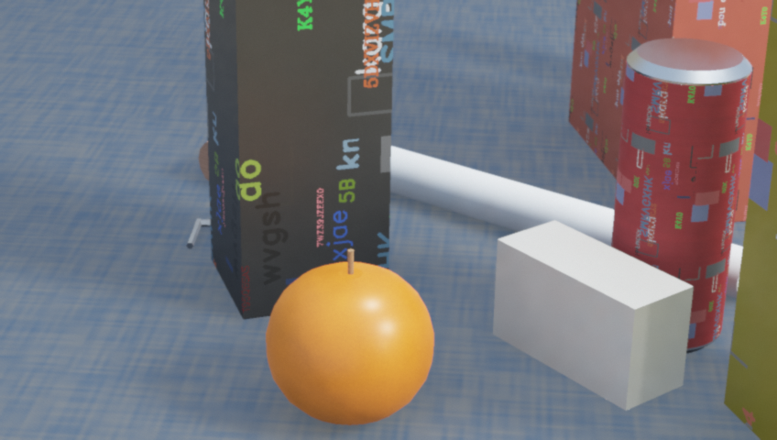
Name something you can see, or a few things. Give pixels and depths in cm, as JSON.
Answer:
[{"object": "block", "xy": [592, 313], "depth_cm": 67.0}]

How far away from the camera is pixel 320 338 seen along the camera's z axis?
62.0cm

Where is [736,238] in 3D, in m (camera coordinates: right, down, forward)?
(0.182, 0.010, 0.829)

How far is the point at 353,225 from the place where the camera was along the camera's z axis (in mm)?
735

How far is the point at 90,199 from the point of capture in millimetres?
861

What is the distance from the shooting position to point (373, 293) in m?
0.629

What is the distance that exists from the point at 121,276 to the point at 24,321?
6.1 cm

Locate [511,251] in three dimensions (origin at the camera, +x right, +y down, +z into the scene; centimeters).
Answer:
(5.5, 1.4, 70.3)

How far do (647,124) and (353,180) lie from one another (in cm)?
13.8

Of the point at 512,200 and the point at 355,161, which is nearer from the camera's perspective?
the point at 355,161

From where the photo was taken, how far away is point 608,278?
0.675 m

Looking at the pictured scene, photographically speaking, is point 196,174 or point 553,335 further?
point 196,174

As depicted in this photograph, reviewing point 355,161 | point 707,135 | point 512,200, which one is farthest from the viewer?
point 512,200

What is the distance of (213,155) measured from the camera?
757 mm

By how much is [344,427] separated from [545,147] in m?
0.337

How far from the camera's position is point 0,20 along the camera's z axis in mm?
1154

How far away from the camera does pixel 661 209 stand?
0.682 metres

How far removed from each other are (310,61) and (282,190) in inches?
2.40
